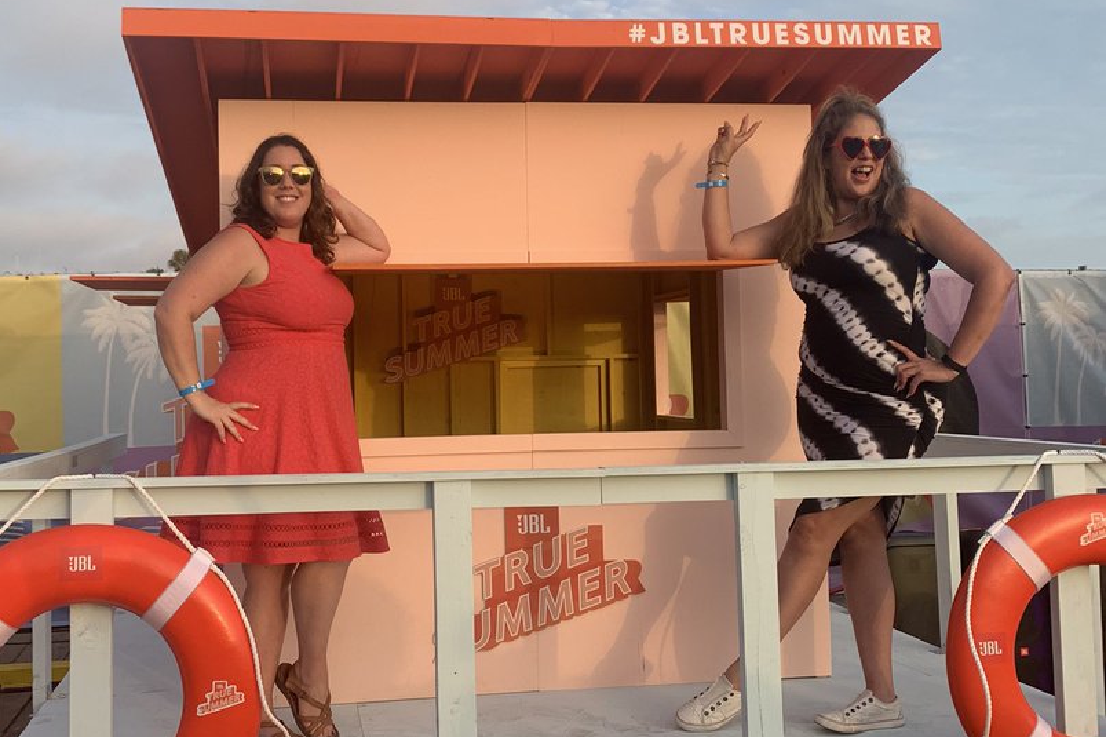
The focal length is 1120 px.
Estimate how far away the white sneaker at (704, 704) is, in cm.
283.4
